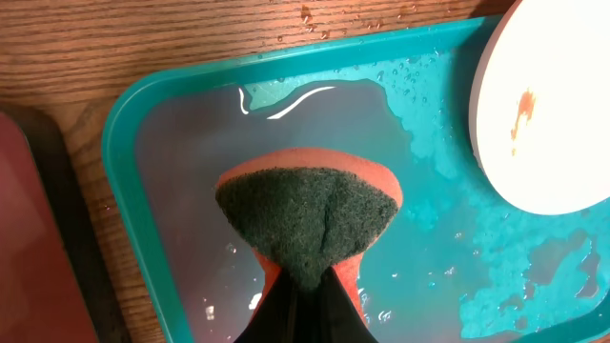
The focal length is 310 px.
How far does the sponge @ (305,219) lie from the point of view of this shot, in cm?
Estimated at 8 centimetres.
Give the depth of pixel (335,123) relative to the camera. (in cm)
About 21 centimetres from the camera.
Pixel (175,43) is how far from the camera, in cm?
Maybe 18 centimetres.
Distance of pixel (167,131) from the lens, in cm?
19 centimetres, roughly.
